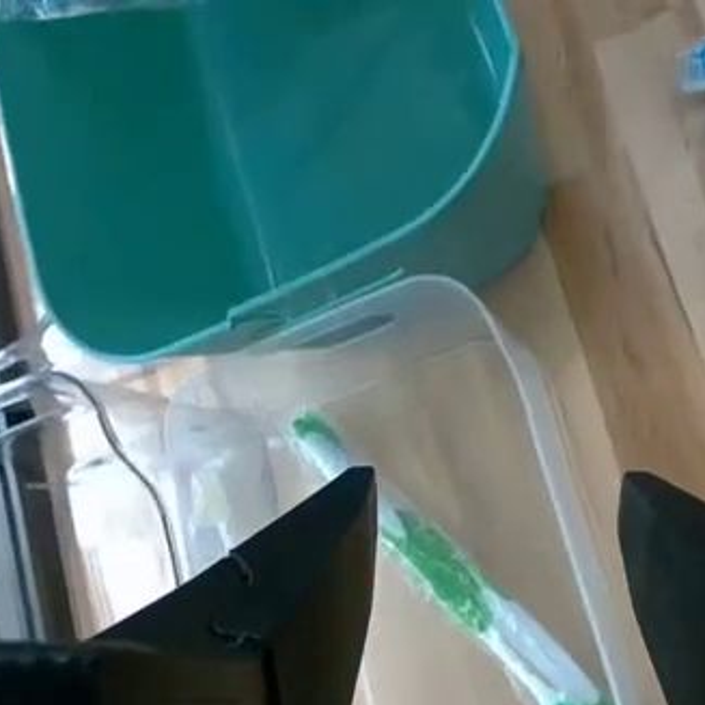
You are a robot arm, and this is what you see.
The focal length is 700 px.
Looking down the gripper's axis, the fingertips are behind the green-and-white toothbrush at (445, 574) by 0.165m.
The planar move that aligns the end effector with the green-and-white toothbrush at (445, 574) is 0.008m left and 0.123m down.
